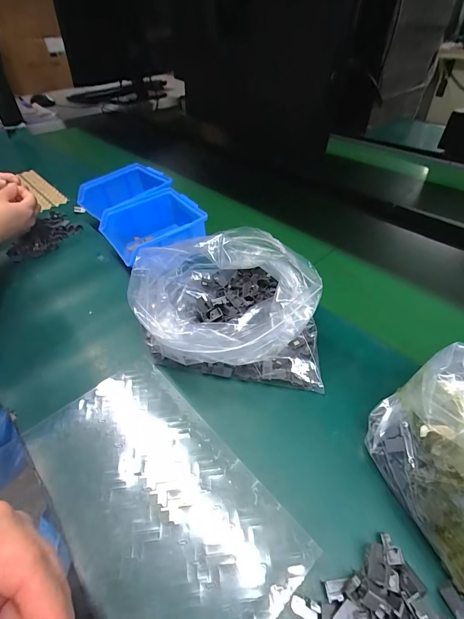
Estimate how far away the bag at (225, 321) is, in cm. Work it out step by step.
Edges: (127, 294), (322, 294)
Actual span ≈ 21.5 cm
Span in the image = 322 - 127 = 195 px
Focal length ≈ 320 px
Distance = focal length · actual span / span in the image = 320 · 21.5 / 195 = 35.3 cm
